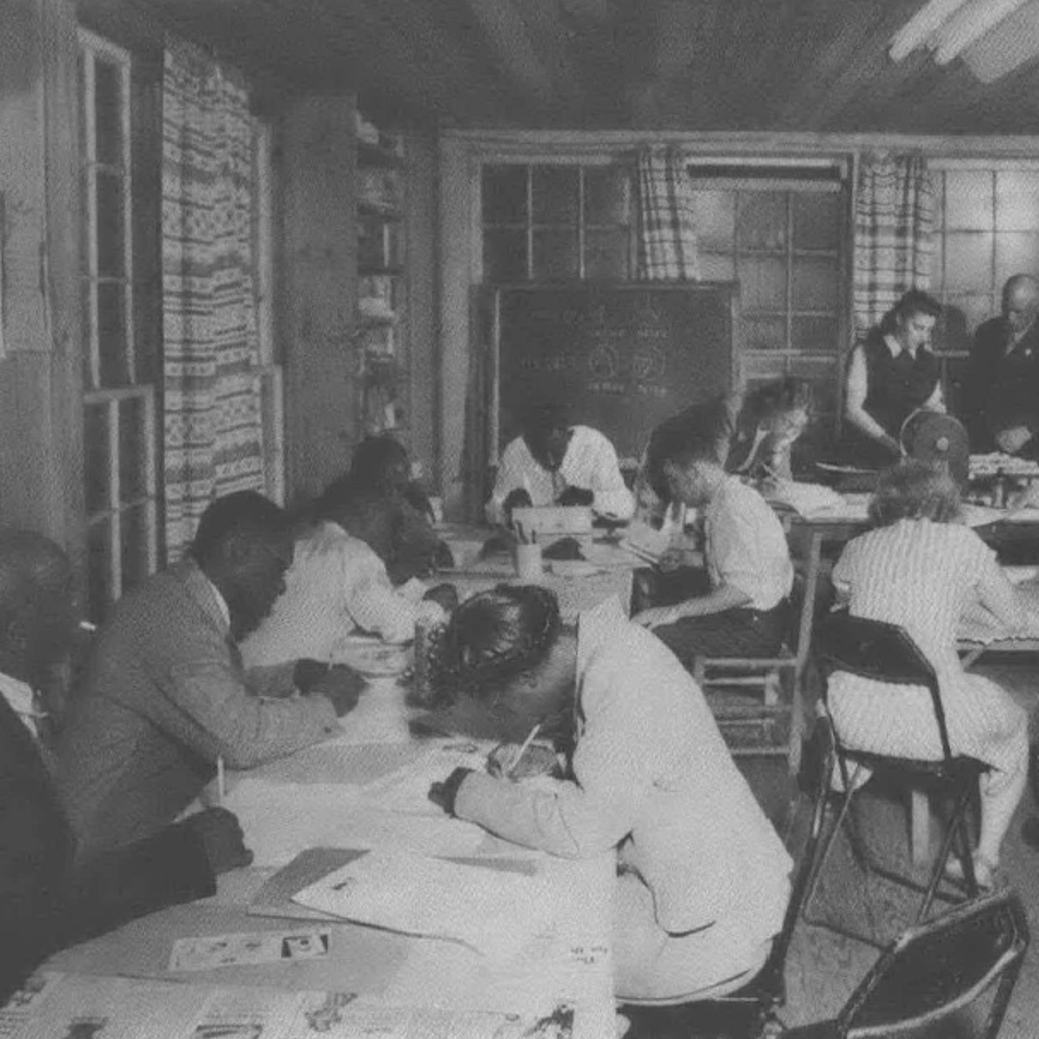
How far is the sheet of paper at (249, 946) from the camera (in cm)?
211.5
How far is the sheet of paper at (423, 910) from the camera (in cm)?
225.6
